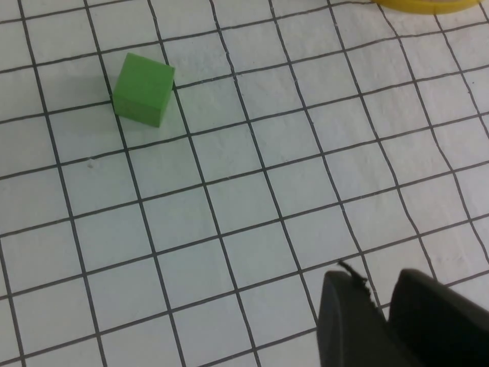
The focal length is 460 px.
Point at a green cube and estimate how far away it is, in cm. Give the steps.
Pixel: (143, 88)
Edge pixels: (133, 120), (153, 60)
Span in pixels = sqrt((153 - 133)**2 + (120 - 60)**2) = 63 px
Actual span ~ 4.6 cm
Depth = focal length * actual span / span in pixels = 460 * 4.6 / 63 = 33.6 cm
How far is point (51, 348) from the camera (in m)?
0.30
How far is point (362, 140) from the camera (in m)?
0.37
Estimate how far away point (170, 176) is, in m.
0.34
